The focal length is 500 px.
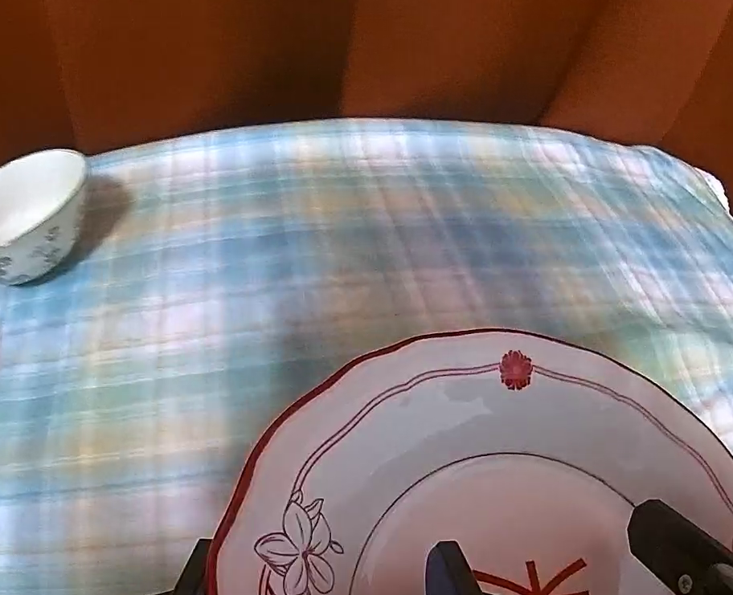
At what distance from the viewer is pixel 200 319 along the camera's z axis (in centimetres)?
29.7

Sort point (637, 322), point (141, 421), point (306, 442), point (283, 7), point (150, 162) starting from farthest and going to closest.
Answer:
point (150, 162) → point (283, 7) → point (637, 322) → point (141, 421) → point (306, 442)

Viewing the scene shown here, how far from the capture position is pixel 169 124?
0.435m

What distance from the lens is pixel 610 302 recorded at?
342 millimetres

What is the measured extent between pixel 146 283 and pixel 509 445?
274 millimetres

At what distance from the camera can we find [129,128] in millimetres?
427

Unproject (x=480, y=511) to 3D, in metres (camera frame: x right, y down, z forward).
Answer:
(0.031, 0.054, 0.118)

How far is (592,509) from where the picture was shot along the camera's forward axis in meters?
0.119

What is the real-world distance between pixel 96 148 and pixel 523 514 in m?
0.487

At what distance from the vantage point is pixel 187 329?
11.47 inches

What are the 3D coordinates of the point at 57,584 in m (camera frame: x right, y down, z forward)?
(-0.152, 0.131, 0.176)

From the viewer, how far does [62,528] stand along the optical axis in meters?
0.197

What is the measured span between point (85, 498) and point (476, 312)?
0.258 m

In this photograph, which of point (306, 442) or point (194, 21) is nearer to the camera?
point (306, 442)

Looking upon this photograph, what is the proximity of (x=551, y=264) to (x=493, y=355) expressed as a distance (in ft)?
0.857

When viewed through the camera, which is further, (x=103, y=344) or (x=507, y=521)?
(x=103, y=344)

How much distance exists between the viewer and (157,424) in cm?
24.5
